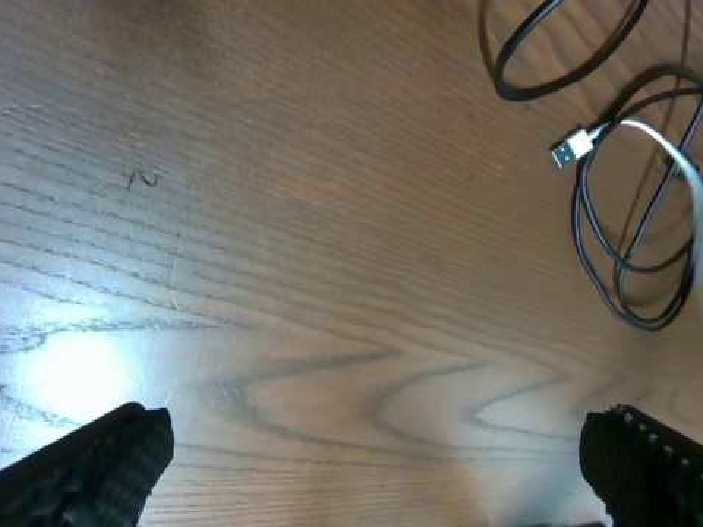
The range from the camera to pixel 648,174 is 0.332 metres.
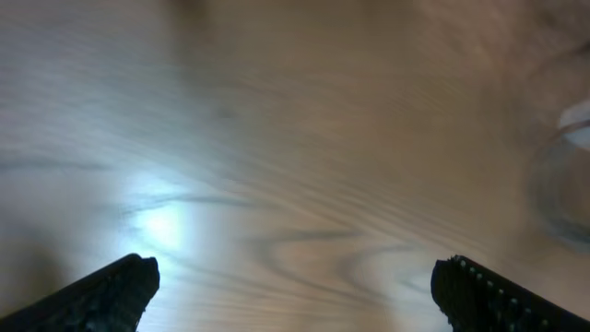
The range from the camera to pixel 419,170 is 0.284 metres.
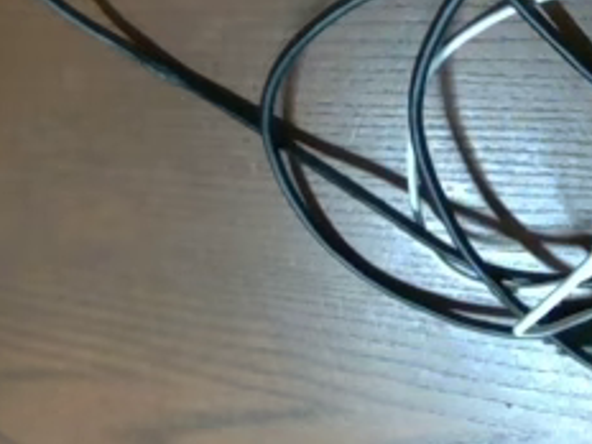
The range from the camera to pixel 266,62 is 0.283 metres.
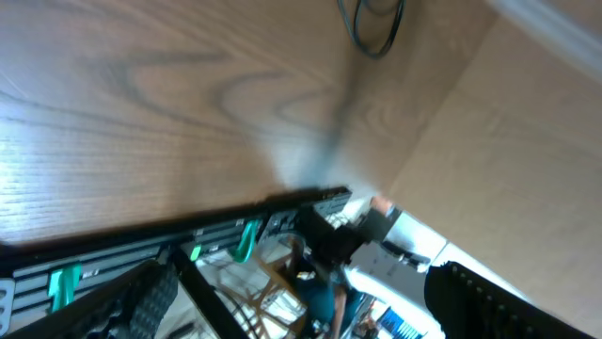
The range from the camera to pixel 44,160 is 0.224 metres.
